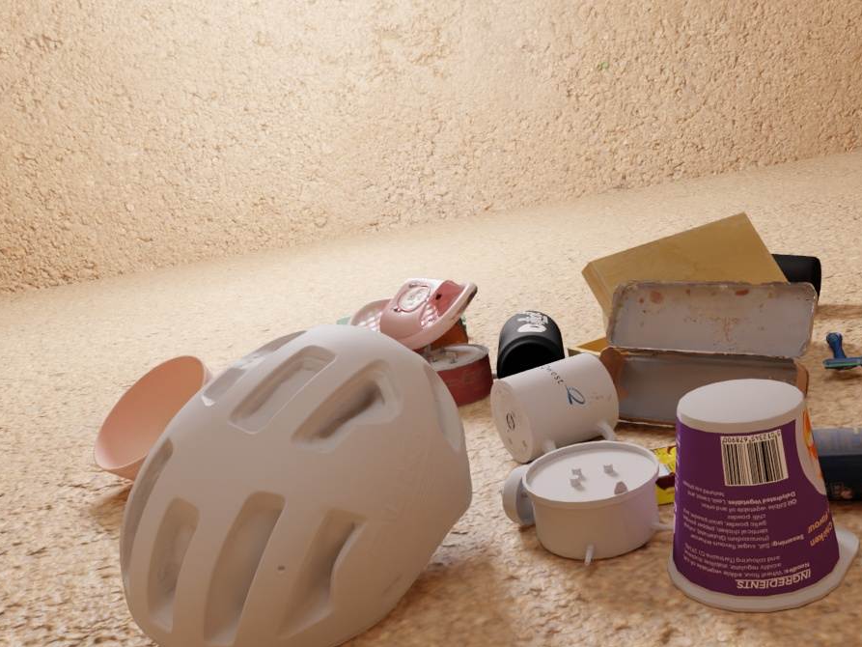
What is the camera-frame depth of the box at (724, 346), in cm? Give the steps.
Edge pixels: (606, 338), (810, 338)
True size across the view: about 20.0 cm
Size in pixels = 810 - 606 = 204 px
Focal length: about 890 px
Depth = focal length * true size / size in pixels = 890 * 20.0 / 204 = 87.3 cm
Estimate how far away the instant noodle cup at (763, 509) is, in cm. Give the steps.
Edge pixels: (763, 379), (763, 612)
True size across the view: about 15.8 cm
Size in pixels = 612 - 379 = 233 px
Depth = focal length * true size / size in pixels = 890 * 15.8 / 233 = 60.4 cm
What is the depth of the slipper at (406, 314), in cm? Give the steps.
Edge pixels: (350, 324), (477, 287)
True size across the view: about 16.7 cm
Size in pixels = sqrt((477 - 350)^2 + (324 - 287)^2) = 132 px
Depth = focal length * true size / size in pixels = 890 * 16.7 / 132 = 112.6 cm
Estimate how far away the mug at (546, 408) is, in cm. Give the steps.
Edge pixels: (494, 423), (617, 390)
True size across the view: about 12.2 cm
Size in pixels = sqrt((617 - 494)^2 + (423 - 390)^2) = 127 px
Depth = focal length * true size / size in pixels = 890 * 12.2 / 127 = 85.5 cm
